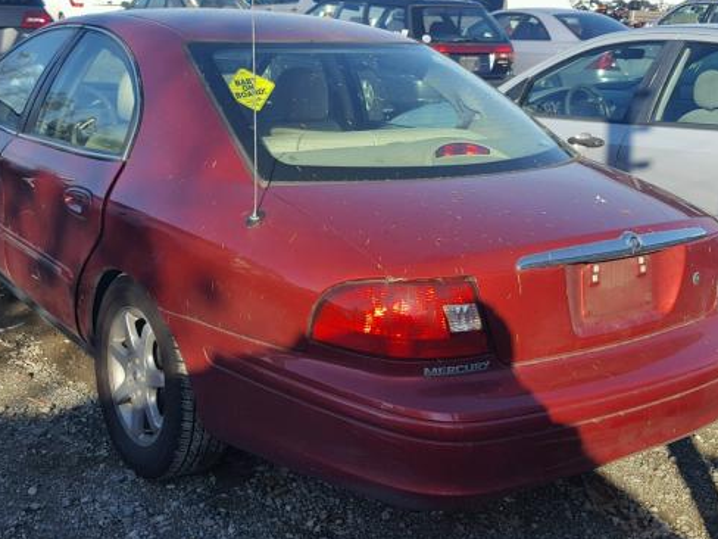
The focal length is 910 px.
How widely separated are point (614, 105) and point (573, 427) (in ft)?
10.7

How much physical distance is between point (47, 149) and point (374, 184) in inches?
60.3

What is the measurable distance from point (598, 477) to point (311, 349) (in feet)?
4.70

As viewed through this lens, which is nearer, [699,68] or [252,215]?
[252,215]

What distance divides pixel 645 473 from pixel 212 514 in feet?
5.14

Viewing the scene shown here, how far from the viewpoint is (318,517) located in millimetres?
3017

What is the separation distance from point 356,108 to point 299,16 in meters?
0.75

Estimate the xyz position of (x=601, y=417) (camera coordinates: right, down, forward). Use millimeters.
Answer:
(658, 402, 2524)

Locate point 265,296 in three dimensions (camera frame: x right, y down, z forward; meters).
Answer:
(-0.26, 0.08, 2.52)

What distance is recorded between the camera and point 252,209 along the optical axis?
2642 mm

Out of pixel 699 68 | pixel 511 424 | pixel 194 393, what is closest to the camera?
pixel 511 424

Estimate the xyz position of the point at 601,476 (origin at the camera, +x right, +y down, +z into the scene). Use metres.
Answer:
(0.87, 0.74, 3.35)

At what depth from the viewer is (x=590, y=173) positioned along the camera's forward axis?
3.23m

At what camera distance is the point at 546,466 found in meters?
2.49

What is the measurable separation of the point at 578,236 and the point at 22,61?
2.93 meters

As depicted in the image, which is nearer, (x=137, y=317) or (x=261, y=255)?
(x=261, y=255)

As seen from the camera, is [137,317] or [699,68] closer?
[137,317]

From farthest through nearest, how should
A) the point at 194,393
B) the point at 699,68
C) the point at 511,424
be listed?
the point at 699,68 → the point at 194,393 → the point at 511,424

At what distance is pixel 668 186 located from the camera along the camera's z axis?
15.7 ft

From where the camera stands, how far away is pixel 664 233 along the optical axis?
2784 mm

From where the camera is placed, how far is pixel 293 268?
2.47 m

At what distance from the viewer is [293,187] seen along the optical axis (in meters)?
2.73

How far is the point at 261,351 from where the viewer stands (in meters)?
2.55
